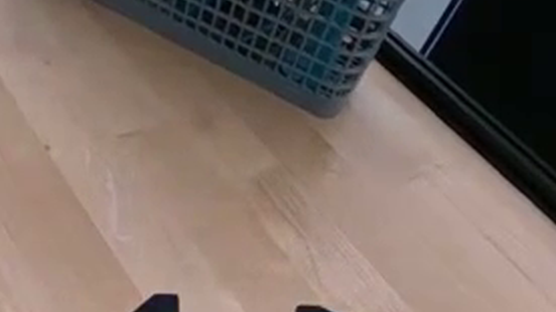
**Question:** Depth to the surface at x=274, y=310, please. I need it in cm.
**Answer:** ~36.1 centimeters.

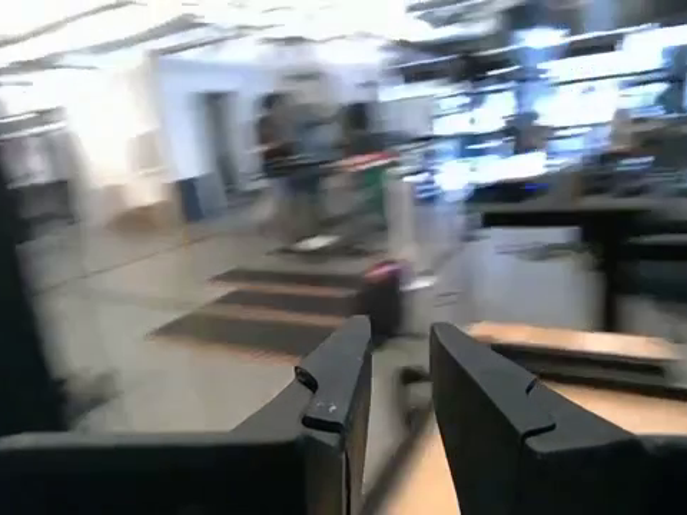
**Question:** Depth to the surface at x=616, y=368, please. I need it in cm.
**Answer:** ~60.5 centimeters.

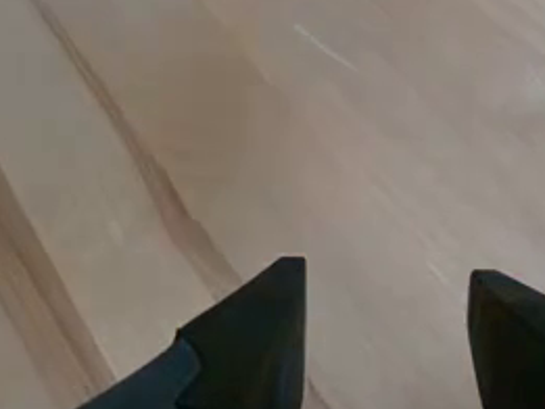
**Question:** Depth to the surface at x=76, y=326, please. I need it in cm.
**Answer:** ~22.1 centimeters.

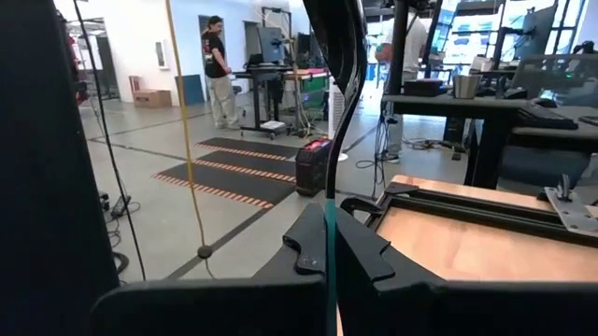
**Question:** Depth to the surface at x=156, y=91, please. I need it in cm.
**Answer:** ~533.4 centimeters.

